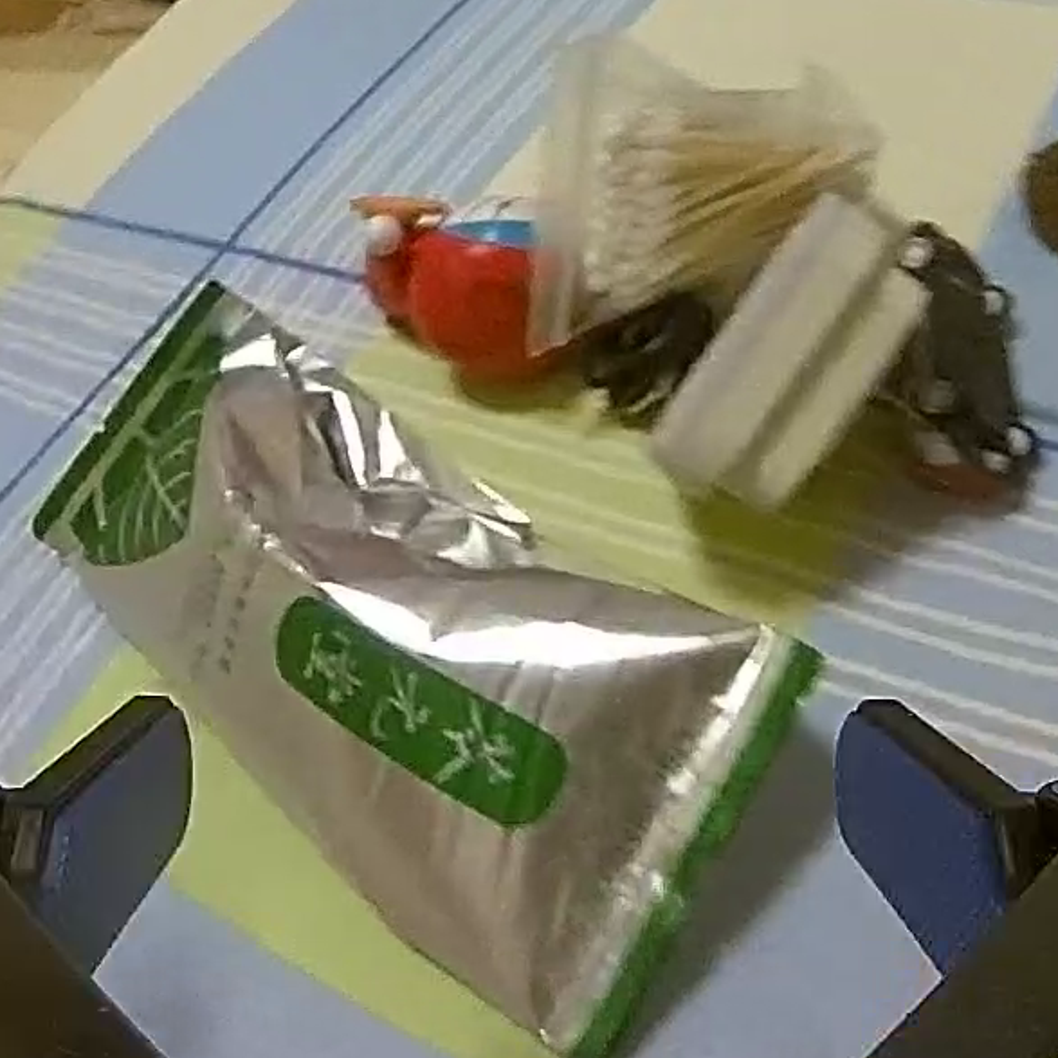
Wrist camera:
If you resized a life-size image of the silver-and-green foil pouch to match the actual dimensions of the white box located at (797, 350), would you be shrinking it?
yes
Should a claim that the silver-and-green foil pouch takes up less space than the white box located at (797, 350) be corrected?
yes
Panning which way, right or left, would be sensible if you want the white box located at (797, 350) centred in the shot?
right
